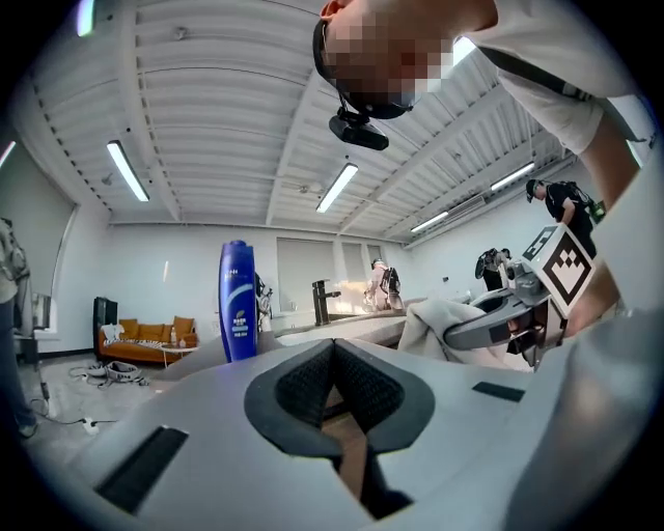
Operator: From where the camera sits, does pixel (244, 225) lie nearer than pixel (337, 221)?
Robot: yes
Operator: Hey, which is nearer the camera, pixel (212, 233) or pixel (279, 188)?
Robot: pixel (279, 188)
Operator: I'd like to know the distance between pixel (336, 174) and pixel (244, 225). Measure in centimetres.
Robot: 226
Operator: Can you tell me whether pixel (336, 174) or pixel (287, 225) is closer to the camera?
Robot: pixel (336, 174)
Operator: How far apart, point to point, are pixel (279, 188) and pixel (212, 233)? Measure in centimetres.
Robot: 192
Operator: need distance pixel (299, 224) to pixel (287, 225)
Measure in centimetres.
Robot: 30
